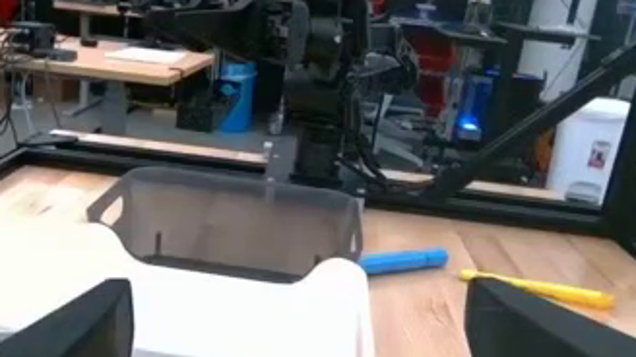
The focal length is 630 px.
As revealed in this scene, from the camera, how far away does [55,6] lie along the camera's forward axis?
433.9 cm

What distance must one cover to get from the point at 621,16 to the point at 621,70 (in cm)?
456.7

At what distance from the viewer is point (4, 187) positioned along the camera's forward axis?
2.204ft

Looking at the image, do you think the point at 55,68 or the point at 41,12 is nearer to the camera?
the point at 55,68

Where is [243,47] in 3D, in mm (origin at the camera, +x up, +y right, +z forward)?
(120, -70, 579)

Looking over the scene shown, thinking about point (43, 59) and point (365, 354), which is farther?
point (43, 59)

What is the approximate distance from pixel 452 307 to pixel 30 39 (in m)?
1.876

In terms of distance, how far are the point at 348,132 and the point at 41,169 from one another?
0.378m

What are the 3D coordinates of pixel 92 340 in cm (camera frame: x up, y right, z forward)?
(-2.2, -3.0, 8.0)

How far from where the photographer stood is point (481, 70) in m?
4.207

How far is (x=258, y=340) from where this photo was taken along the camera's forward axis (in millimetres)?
352

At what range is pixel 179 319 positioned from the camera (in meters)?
0.374

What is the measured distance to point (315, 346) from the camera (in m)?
0.336

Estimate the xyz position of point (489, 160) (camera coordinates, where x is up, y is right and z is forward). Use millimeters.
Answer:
(21, 198, 762)

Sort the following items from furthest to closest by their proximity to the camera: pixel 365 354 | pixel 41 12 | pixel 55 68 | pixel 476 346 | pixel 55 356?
pixel 41 12
pixel 55 68
pixel 365 354
pixel 476 346
pixel 55 356

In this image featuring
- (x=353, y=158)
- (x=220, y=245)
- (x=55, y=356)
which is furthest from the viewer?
(x=353, y=158)

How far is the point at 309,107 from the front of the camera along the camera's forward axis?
2.382ft

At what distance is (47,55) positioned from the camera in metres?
1.959

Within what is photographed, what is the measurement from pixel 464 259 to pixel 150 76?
147.3 cm

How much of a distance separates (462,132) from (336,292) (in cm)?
408.6

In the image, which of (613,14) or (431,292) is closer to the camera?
(431,292)

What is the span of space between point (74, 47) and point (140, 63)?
0.311 metres

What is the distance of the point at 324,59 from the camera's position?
2.214ft
